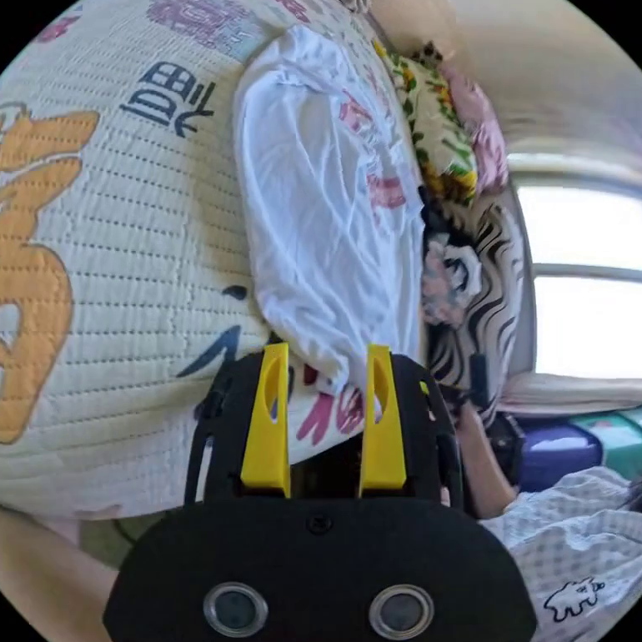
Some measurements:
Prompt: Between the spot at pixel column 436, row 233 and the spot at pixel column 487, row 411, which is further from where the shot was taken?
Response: Depth comparison of the spot at pixel column 487, row 411 and the spot at pixel column 436, row 233: the farther is the spot at pixel column 436, row 233.

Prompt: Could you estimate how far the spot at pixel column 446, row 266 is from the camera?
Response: The spot at pixel column 446, row 266 sits 67.7 centimeters from the camera.

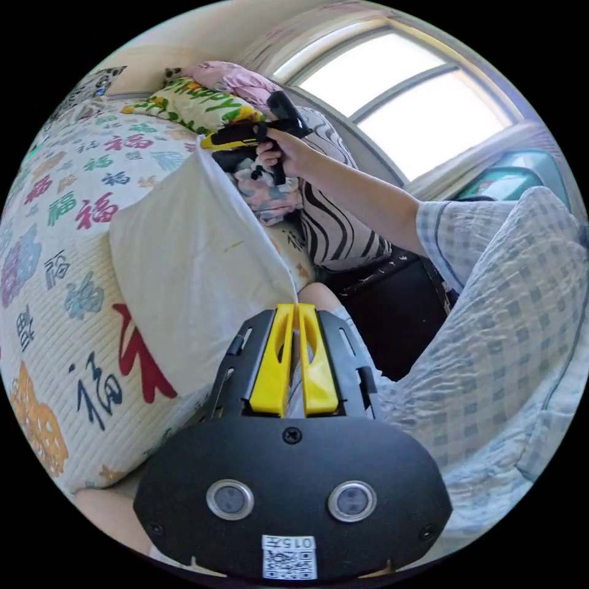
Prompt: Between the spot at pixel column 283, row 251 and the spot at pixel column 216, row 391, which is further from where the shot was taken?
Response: Depth comparison of the spot at pixel column 216, row 391 and the spot at pixel column 283, row 251: the farther is the spot at pixel column 283, row 251.

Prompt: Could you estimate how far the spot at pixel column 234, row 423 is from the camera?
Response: The spot at pixel column 234, row 423 sits 4.7 centimeters from the camera.

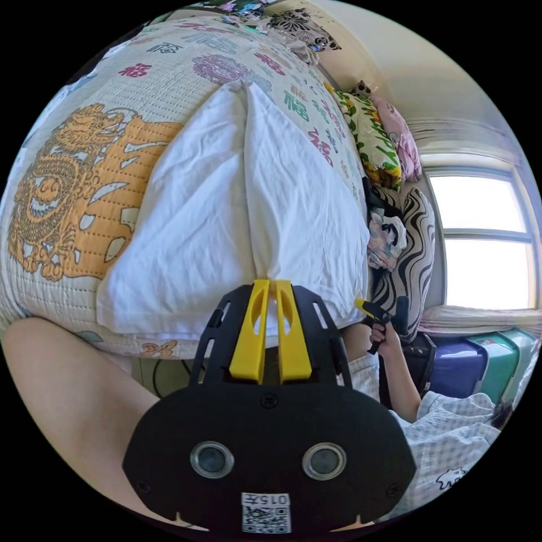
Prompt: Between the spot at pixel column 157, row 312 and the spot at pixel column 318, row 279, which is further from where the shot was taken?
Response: Depth comparison of the spot at pixel column 318, row 279 and the spot at pixel column 157, row 312: the farther is the spot at pixel column 318, row 279.

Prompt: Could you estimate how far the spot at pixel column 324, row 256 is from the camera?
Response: The spot at pixel column 324, row 256 sits 28.7 centimeters from the camera.

